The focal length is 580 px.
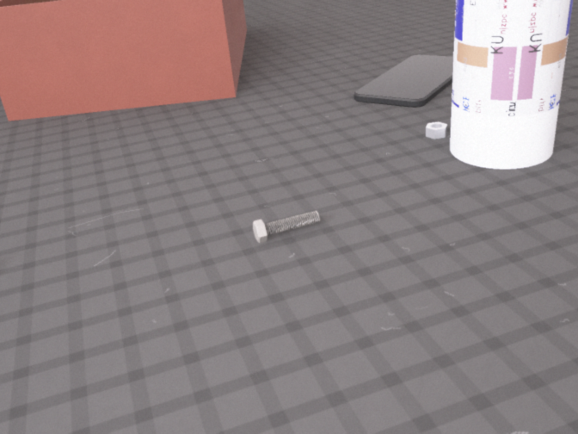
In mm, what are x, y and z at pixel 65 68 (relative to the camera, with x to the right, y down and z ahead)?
(-243, -162, 629)

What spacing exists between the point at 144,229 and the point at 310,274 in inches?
5.23

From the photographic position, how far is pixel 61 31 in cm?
61.0

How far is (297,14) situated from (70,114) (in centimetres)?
55.4

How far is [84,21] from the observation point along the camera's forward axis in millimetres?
607

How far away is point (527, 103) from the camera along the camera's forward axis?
40.4 centimetres

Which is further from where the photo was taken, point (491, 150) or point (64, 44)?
point (64, 44)

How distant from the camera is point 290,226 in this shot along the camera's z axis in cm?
37.1

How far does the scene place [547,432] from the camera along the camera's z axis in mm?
225

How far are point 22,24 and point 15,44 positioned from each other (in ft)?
0.08

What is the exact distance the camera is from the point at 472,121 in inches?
16.73

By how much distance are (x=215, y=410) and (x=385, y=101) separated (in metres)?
0.40

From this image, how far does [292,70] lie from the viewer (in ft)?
2.39

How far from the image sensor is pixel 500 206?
381 mm

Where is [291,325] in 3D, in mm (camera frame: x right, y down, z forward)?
(1, 55, 295)

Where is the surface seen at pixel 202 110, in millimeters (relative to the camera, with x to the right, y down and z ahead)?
(-93, -114, 619)

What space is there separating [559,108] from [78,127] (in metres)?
0.47

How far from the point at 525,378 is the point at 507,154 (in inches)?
8.46

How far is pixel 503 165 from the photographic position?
1.403ft
